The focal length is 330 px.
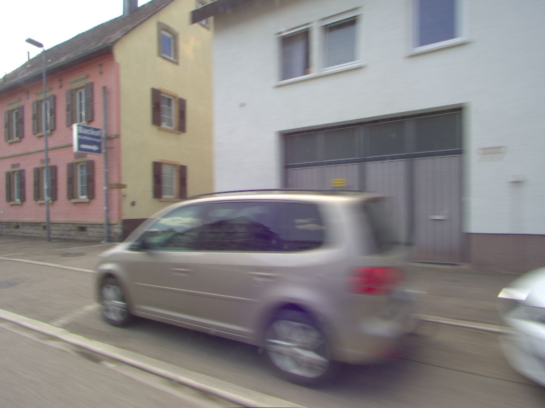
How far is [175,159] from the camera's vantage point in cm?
1550

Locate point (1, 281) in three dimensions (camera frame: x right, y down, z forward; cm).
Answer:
(-580, 160, 695)

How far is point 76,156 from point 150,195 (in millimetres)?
3627

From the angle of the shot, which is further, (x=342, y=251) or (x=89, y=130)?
(x=89, y=130)

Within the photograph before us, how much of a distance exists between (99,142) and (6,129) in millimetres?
9066

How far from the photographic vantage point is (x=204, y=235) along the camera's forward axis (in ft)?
11.3

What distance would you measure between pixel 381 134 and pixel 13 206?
18.7m

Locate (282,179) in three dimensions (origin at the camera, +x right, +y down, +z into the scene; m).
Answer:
(0.28, -0.68, 9.51)

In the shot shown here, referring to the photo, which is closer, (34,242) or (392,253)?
(392,253)

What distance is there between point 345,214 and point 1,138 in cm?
2195

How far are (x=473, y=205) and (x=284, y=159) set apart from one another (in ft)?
15.5

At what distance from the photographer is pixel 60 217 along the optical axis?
14967 millimetres

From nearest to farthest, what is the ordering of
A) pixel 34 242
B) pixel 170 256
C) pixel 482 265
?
pixel 170 256 → pixel 482 265 → pixel 34 242

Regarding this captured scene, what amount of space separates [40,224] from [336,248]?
1763 centimetres

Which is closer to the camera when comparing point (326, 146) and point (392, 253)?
point (392, 253)

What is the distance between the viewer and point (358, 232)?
8.73ft

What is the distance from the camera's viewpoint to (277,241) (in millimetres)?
2875

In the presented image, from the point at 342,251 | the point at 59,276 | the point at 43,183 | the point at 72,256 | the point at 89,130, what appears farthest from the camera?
the point at 43,183

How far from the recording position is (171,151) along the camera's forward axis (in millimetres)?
15312

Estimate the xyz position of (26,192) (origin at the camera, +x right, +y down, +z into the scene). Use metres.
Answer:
(-12.38, -0.57, 16.43)

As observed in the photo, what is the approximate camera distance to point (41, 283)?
266 inches

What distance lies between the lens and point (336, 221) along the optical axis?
109 inches

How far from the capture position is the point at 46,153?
15598 millimetres
